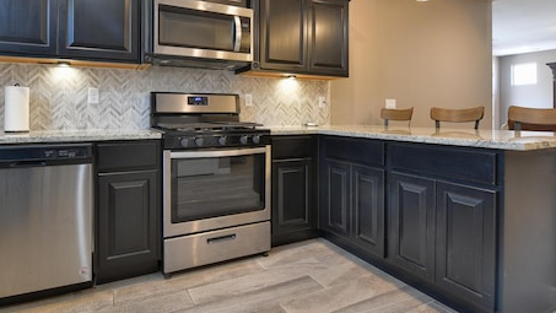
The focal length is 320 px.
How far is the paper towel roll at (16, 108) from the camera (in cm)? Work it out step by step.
Edge pixels: (16, 84), (16, 132)
Real size ≈ 29.2 cm
Apparent size = 132 - 84 = 48 px
Distance from the camera = focal length * real size / apparent size = 320 * 29.2 / 48 = 194.7 cm
